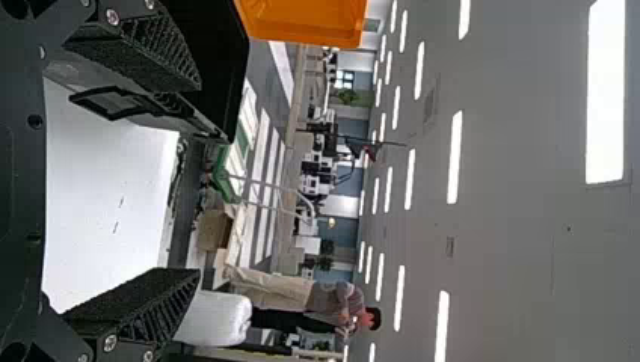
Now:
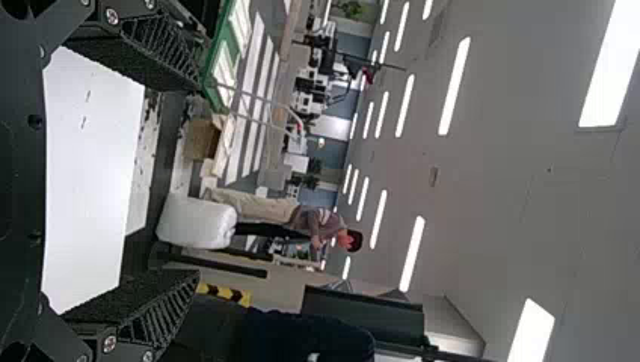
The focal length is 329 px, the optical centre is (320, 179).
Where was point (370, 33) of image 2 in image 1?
[368, 116]
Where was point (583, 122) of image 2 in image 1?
[589, 179]
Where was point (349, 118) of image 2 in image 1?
[357, 195]
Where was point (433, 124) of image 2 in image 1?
[441, 193]
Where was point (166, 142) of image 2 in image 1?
[180, 235]
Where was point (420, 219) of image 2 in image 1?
[444, 294]
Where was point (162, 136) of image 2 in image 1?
[176, 230]
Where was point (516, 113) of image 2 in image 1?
[521, 176]
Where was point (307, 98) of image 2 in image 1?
[314, 180]
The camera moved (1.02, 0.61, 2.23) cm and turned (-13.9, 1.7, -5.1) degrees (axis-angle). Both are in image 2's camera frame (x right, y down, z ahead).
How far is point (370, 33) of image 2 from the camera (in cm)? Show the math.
Match in image 1: (368, 116)
Lens distortion: small
Corrected for the turn = (368, 116) rotated by (13.9, -1.7, 5.1) degrees = (371, 33)
Disparity in x = 371 - 370 = 1 px, too small to triangulate
Depth ≈ 1091.2 cm
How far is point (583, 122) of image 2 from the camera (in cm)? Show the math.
Match in image 1: (589, 179)
Lens distortion: small
Corrected for the turn = (589, 179) rotated by (13.9, -1.7, 5.1) degrees = (581, 123)
Disparity in x = 581 - 583 = -2 px, too small to triangulate
Depth ≈ 205.6 cm
